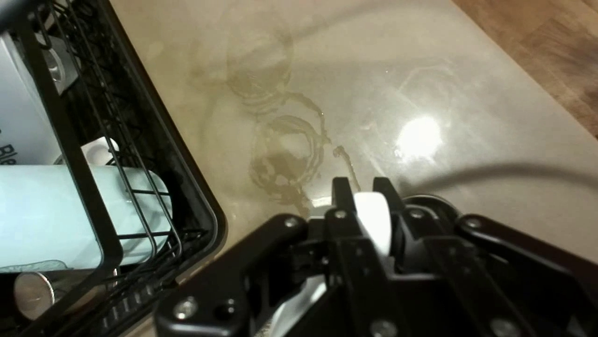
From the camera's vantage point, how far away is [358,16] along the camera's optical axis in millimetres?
292

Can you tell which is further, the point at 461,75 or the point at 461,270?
the point at 461,75

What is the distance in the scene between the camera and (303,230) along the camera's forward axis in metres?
0.120

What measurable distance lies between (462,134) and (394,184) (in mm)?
60

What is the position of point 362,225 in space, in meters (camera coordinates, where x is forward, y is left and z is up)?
(0.124, -0.022, -0.020)

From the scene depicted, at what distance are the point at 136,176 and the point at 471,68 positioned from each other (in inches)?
11.30

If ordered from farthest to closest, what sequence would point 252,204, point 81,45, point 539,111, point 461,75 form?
1. point 81,45
2. point 252,204
3. point 461,75
4. point 539,111

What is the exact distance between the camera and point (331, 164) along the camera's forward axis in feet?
0.932

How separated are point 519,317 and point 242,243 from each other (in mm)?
75

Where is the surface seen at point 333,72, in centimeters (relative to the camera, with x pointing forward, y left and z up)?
(29.4, -2.7, 8.3)

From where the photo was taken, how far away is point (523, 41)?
3.407 ft

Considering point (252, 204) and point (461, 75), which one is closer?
point (461, 75)

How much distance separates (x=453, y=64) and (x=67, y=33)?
1.296 ft

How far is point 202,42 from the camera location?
0.353m

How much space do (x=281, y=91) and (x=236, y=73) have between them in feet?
0.180

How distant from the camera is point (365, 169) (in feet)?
0.895

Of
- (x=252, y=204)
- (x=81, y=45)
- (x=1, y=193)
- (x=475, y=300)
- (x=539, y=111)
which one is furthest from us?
(x=81, y=45)

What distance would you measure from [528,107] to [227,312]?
24.3 centimetres

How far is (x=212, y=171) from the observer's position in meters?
0.328

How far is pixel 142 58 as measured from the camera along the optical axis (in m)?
0.384

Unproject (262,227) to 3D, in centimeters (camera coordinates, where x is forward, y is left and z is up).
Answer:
(11.8, 1.4, -2.0)

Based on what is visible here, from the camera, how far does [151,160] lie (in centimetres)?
34.3

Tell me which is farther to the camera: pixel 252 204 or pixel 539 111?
pixel 252 204
